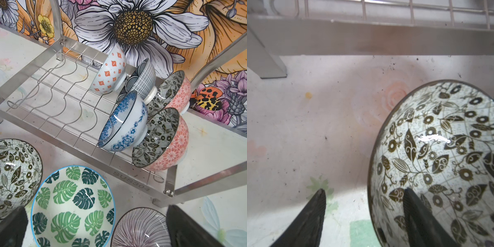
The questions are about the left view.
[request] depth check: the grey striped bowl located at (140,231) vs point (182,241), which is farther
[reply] the grey striped bowl located at (140,231)
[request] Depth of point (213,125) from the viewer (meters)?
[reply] approx. 0.488 m
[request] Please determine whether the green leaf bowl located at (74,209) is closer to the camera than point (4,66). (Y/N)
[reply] Y
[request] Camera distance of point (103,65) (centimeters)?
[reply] approx. 29.2 cm
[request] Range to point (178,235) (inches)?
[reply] approx. 3.3 in
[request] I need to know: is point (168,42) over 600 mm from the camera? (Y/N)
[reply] N
